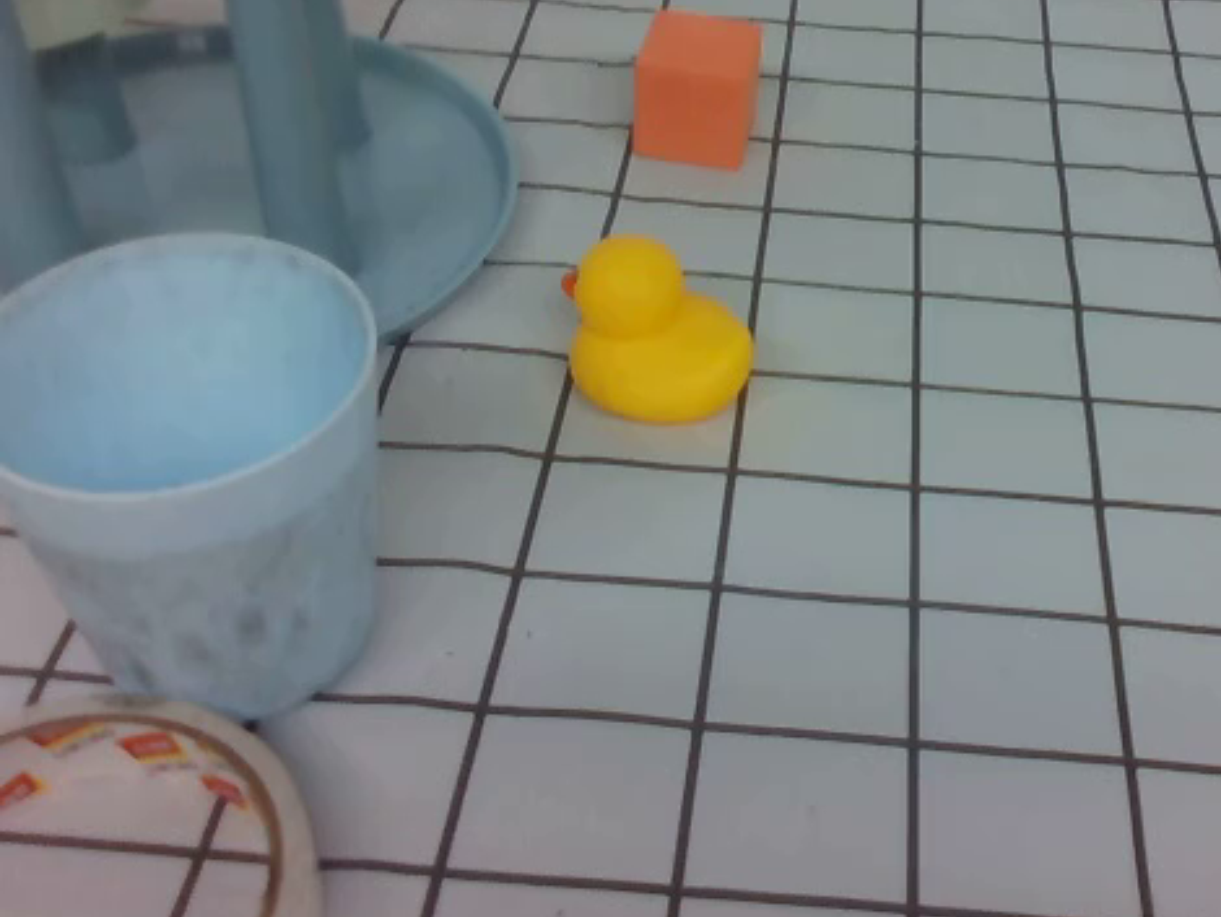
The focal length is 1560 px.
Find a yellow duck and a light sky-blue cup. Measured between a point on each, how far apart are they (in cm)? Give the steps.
Yellow duck: at (661, 354), depth ~ 38.5 cm
Light sky-blue cup: at (188, 377), depth ~ 33.9 cm
Difference in the image plane ~ 9.7 cm
Depth difference = 38.5 - 33.9 = 4.6 cm
Total distance = sqrt(difference in the image plane**2 + depth difference**2) = sqrt(9.7**2 + 4.6**2) = 10.7 cm
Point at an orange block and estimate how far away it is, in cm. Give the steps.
Location: (702, 61)
Opposite edges: (684, 162), (706, 16)
Apparent size = sqrt((706 - 684)**2 + (162 - 16)**2) = 148 px
Real size ~ 4.4 cm
Depth = focal length * real size / apparent size = 1560 * 4.4 / 148 = 46.4 cm
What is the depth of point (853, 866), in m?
0.306
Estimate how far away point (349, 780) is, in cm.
31.0
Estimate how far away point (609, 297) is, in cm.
37.8
